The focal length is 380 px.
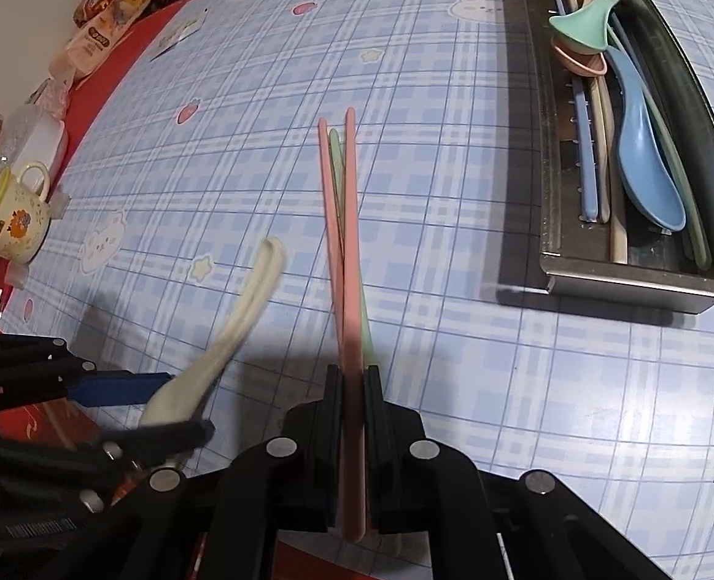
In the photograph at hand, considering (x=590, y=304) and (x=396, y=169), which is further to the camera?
(x=396, y=169)

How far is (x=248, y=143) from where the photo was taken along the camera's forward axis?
243 millimetres

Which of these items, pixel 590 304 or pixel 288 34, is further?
pixel 288 34

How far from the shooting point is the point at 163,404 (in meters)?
0.16

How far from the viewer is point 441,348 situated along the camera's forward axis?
15.6cm

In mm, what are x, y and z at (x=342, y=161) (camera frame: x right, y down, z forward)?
(-8, -74, 207)

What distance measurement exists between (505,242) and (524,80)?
0.12 meters

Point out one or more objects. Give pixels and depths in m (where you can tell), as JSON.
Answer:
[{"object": "pink chopstick", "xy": [349, 251], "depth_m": 0.180}, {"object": "steel utensil tray", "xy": [653, 288], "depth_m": 0.098}, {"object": "blue checked cloth", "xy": [445, 176], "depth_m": 0.183}, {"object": "yellow mug", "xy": [15, 213]}, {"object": "plastic box", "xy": [36, 140]}]

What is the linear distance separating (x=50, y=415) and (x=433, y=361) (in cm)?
31.2

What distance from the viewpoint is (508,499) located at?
0.225ft

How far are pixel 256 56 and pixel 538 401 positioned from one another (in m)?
0.34

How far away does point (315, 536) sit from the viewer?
14.2 cm

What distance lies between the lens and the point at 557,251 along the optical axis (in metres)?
0.11

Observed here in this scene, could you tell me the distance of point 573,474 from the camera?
4.69 inches

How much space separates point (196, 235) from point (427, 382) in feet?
0.56

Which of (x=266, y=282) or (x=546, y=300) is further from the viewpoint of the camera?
(x=266, y=282)

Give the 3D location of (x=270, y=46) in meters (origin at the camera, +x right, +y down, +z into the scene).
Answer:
(-0.079, -0.223, 0.289)

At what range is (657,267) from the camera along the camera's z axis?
0.432ft
